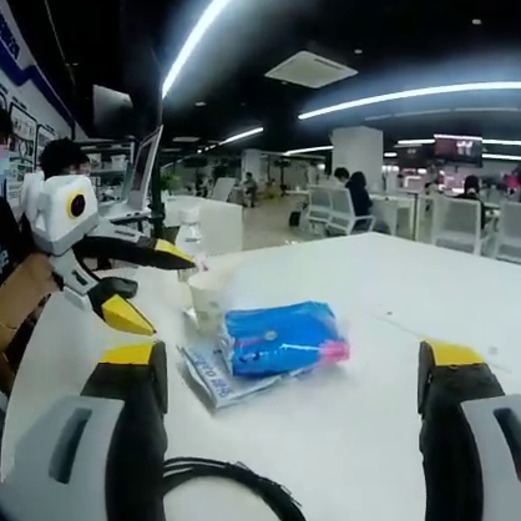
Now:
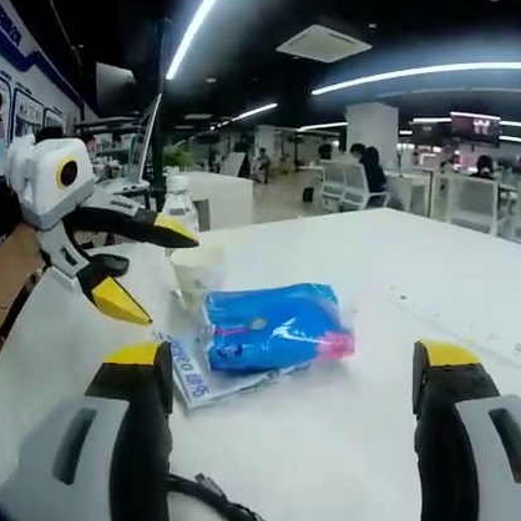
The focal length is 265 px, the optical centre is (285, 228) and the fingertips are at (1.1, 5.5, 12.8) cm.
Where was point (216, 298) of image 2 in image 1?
[233, 316]
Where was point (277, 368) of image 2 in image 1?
[287, 371]
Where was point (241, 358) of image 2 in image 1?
[259, 363]
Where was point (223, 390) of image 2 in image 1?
[244, 391]
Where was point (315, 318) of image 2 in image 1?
[316, 330]
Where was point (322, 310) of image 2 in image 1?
[321, 324]
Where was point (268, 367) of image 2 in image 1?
[281, 370]
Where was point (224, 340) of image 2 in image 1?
[243, 350]
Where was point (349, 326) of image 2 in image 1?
[345, 335]
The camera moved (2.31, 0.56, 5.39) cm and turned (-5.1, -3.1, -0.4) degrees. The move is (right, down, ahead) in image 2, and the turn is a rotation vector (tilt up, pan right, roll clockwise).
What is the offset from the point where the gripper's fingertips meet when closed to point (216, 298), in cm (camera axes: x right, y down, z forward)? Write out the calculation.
In image 1: (233, 316)
Lens distortion: small
Without the rotation = (233, 316) rotated by (5.1, 3.1, 0.4) degrees = (248, 290)
Parallax in x = 248 − 216 = 32 px
Pixels from centre = 248 − 285 = -37 px
Depth = (focal length × move right − pixels from centre × move ahead) ÷ parallax = (265 × 2.31 − (-37) × 5.39) ÷ 32 = (612.15 − (-199.43)) ÷ 32 = 811.58 ÷ 32 = 25.4 cm
Right of the camera ≈ -7.0 cm
Down from the camera ≈ 7.1 cm
Offset = (right, down, depth) − fingertips = (-7.0, 7.1, 25.4) − (1.1, 5.5, 12.8) = (-8.1, 1.6, 12.6) cm
Between the fingers? no
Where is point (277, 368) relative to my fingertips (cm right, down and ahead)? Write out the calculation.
In image 1: (287, 371)
Lens distortion: too large to triangulate
Estimated depth ≈ 21.6 cm
Right of the camera ≈ -0.8 cm
Down from the camera ≈ 12.7 cm
Offset = (right, down, depth) − fingertips = (-0.8, 12.7, 21.6) − (1.1, 5.5, 12.8) = (-1.9, 7.2, 8.8) cm
Between the fingers? no
